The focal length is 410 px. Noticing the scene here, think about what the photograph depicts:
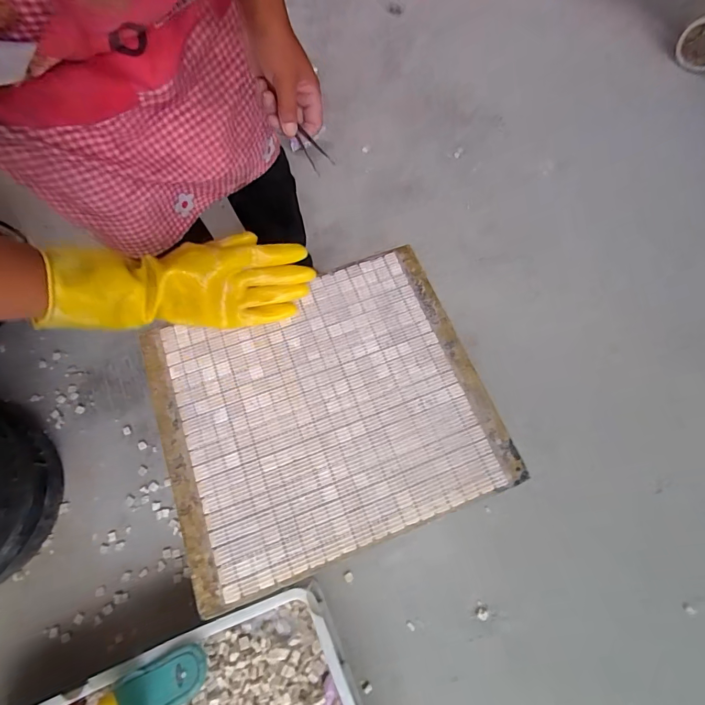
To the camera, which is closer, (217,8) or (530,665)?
(217,8)

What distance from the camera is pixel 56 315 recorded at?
1.186ft

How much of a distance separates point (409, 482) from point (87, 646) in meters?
0.740

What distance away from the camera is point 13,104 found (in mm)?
383

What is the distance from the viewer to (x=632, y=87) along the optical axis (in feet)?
4.385

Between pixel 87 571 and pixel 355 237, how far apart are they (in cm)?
100.1

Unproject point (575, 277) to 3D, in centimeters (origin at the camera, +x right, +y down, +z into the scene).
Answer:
(61.7, -20.6, 112.9)

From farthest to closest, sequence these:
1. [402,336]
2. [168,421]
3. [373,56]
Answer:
[373,56] → [402,336] → [168,421]

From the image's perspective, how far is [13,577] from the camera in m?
0.772

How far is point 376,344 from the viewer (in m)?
0.504

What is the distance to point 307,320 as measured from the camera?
0.510 meters

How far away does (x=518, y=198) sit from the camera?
1214 mm

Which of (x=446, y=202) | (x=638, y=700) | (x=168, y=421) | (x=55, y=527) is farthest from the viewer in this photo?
(x=446, y=202)

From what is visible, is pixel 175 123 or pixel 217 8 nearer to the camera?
pixel 217 8

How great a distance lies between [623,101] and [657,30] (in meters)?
0.221

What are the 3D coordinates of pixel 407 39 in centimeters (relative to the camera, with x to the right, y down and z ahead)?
(19.2, -108.7, 141.7)

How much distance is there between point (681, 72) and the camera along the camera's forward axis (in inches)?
49.58

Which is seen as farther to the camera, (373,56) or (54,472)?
(373,56)

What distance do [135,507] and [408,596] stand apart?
57.9cm

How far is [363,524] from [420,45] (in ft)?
5.297

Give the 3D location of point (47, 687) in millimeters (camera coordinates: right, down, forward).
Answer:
(-539, 594, 724)

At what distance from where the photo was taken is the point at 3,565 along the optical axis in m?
0.734

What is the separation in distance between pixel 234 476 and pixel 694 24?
1786 mm
